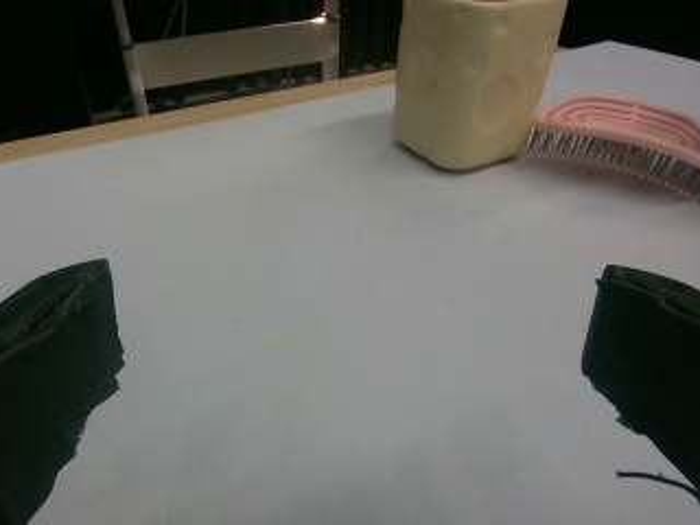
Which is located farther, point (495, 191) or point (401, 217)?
point (495, 191)

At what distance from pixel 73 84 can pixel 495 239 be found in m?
1.584

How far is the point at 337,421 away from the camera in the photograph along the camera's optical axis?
186 mm

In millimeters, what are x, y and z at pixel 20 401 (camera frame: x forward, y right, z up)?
(60, -44, -19)

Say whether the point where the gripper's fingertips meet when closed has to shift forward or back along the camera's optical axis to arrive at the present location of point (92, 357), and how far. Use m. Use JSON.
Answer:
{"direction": "back", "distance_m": 0.038}

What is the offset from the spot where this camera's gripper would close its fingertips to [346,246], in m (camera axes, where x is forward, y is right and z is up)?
(0.163, -0.001, 0.017)

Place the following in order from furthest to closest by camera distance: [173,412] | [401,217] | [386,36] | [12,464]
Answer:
[386,36] → [401,217] → [173,412] → [12,464]

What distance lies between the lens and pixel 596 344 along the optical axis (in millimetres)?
91

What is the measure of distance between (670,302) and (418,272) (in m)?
0.184

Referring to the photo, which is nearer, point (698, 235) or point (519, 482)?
point (519, 482)

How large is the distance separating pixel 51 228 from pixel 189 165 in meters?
0.109

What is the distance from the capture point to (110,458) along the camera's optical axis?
0.167 m

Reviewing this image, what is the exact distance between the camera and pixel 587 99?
0.370 metres

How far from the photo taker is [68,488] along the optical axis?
0.515ft

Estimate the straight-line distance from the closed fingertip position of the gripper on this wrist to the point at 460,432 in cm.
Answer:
10.2

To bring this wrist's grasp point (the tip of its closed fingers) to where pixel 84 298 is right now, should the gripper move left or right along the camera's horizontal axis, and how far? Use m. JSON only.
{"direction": "left", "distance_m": 0.042}

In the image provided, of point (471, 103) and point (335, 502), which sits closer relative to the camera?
point (335, 502)

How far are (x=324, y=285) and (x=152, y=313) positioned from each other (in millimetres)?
88

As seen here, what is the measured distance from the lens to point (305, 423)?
0.184m

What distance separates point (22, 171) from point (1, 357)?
351 millimetres

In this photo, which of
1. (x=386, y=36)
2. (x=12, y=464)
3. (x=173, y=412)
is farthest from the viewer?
(x=386, y=36)

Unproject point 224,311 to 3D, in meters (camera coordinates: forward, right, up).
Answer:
(0.230, -0.062, -0.024)

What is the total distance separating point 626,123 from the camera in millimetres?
345

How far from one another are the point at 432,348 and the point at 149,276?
15.1 centimetres

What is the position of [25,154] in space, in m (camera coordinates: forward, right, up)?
(0.398, -0.291, 0.097)

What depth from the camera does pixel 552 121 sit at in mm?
346

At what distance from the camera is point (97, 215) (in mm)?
290
